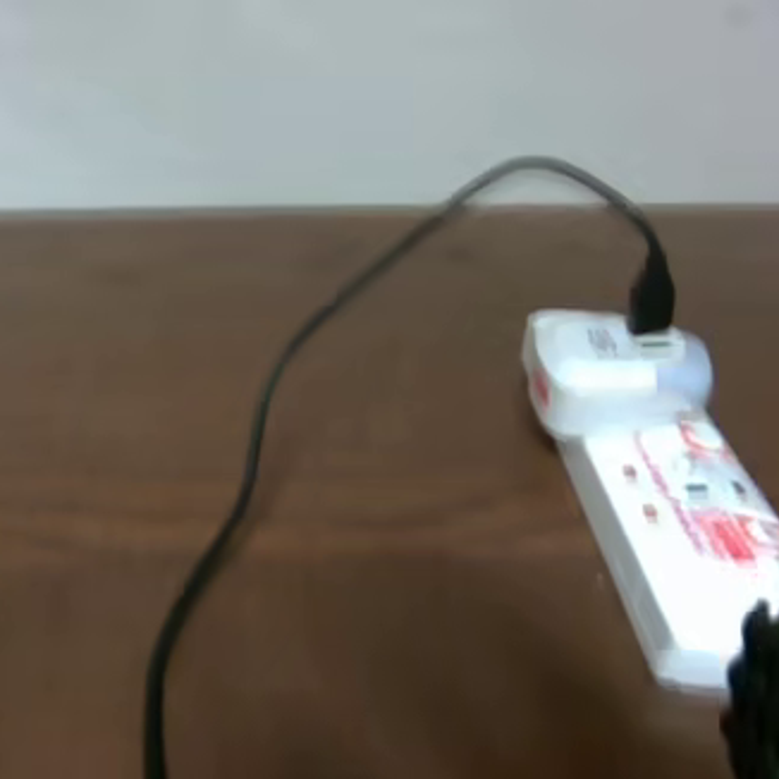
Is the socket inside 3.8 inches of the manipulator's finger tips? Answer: no
